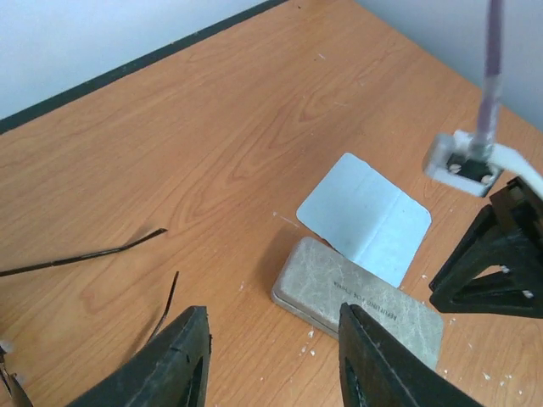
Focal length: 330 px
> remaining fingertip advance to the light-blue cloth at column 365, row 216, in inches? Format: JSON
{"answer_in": 11.3}
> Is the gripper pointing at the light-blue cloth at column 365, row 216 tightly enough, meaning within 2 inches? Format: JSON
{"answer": false}
